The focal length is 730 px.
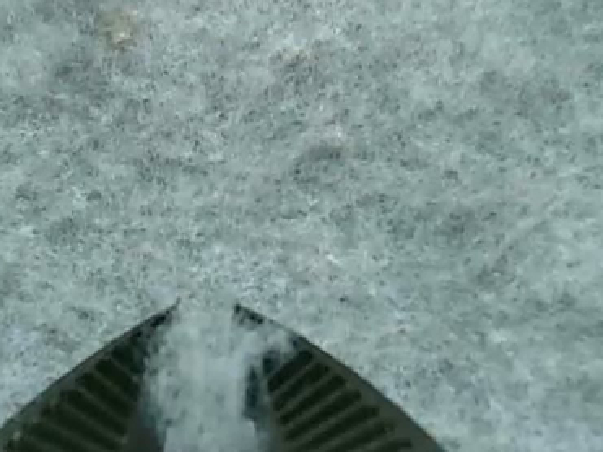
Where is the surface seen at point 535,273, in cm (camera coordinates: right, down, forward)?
(4.2, 0.9, 13.8)

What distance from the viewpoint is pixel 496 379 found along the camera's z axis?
136mm

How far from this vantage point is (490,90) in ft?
0.461

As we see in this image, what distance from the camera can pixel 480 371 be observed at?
136 millimetres

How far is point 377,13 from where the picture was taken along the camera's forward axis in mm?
141

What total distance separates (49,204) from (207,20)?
1.82 inches

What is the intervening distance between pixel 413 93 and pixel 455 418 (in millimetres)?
60

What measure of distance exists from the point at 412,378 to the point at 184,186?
54 mm

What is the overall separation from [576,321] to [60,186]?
0.320 feet

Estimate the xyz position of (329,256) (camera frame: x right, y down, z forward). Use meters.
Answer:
(0.005, 0.006, 0.137)

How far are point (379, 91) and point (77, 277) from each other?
0.066m

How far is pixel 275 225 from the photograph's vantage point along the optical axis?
13.6cm

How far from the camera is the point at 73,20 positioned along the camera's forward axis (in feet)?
0.452

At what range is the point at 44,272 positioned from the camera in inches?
5.26

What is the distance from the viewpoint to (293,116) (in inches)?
5.45

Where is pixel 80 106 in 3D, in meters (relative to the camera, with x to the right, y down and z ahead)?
(-0.042, -0.023, 0.137)

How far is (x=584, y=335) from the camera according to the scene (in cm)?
13.8
